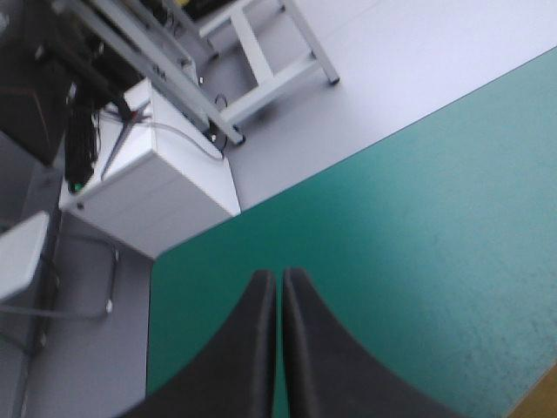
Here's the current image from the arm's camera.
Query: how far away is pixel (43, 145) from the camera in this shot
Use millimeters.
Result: 1180 mm from the camera.
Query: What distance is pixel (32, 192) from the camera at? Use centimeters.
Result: Pixel (32, 192) sits about 295.0 cm away.
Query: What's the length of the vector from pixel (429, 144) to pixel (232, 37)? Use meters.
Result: My estimate is 2.111 m.
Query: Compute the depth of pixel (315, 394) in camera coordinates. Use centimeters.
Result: It's about 6.3 cm away.
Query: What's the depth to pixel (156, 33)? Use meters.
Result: Close to 2.443 m.
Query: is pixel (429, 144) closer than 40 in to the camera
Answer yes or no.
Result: Yes
